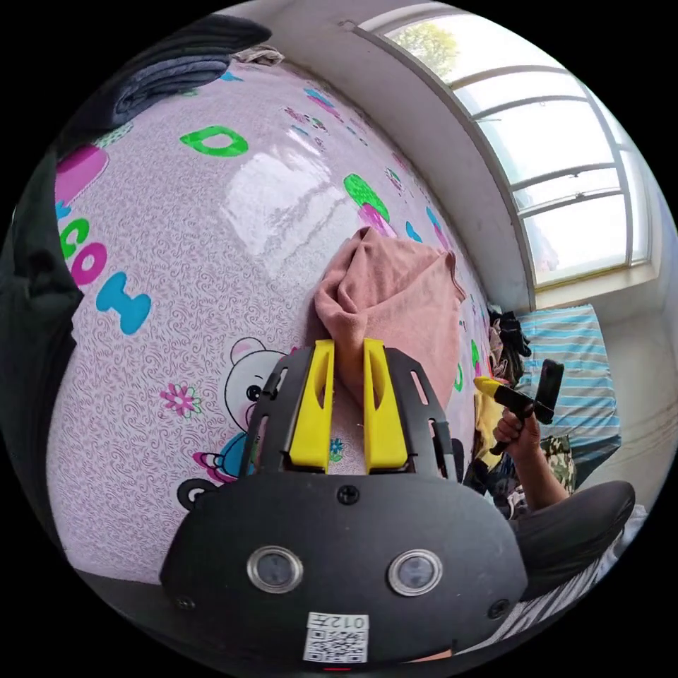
Along the camera's viewing axis, the spot at (212, 439) is 0.147 m out.
From the lens, the spot at (316, 167) is about 0.317 m away.
When the spot at (188, 382) and the spot at (243, 332) are compared by distance to the camera, the closer is the spot at (188, 382).
In this image, the depth of the spot at (403, 173) is roughly 0.780 m.
From the lens, the spot at (451, 240) is about 1.075 m away.
